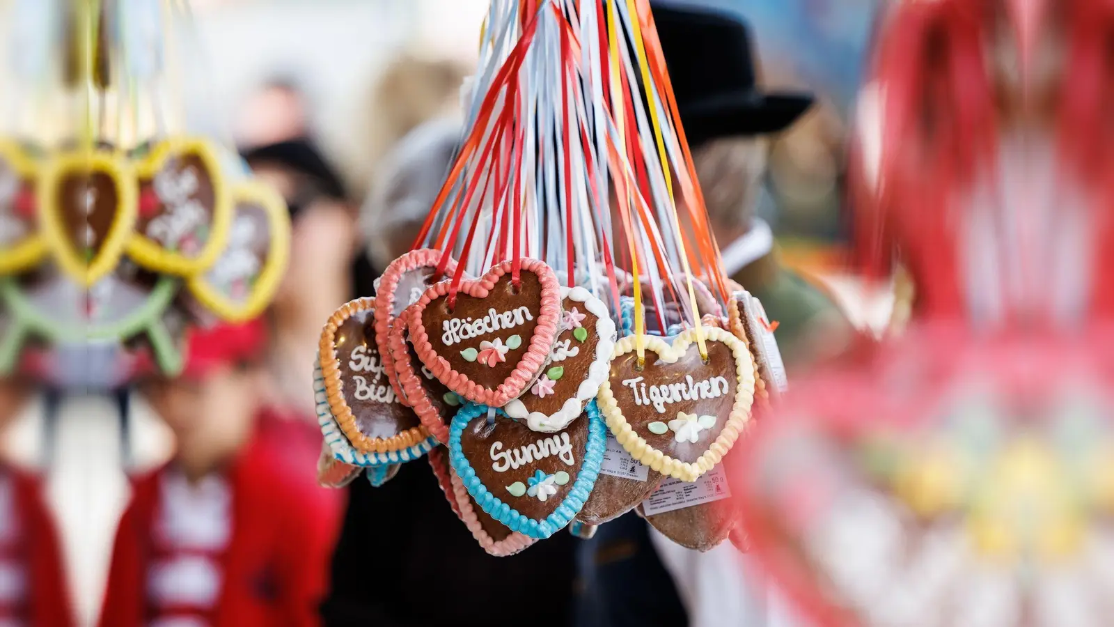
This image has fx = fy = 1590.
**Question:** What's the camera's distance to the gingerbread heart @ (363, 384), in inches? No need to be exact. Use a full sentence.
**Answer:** The estimated depth of the gingerbread heart @ (363, 384) from the camera is 46 inches.

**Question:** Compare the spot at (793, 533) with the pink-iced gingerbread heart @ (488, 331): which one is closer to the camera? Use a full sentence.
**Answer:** Checking the spot at (793, 533) against the pink-iced gingerbread heart @ (488, 331), the one with less depth is the spot at (793, 533).

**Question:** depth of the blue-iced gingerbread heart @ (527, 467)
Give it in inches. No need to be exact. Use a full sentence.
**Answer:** From the viewpoint of this photo, the blue-iced gingerbread heart @ (527, 467) is 43 inches away.

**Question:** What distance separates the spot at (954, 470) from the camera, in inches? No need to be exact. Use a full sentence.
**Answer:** The spot at (954, 470) is at a depth of 33 inches.

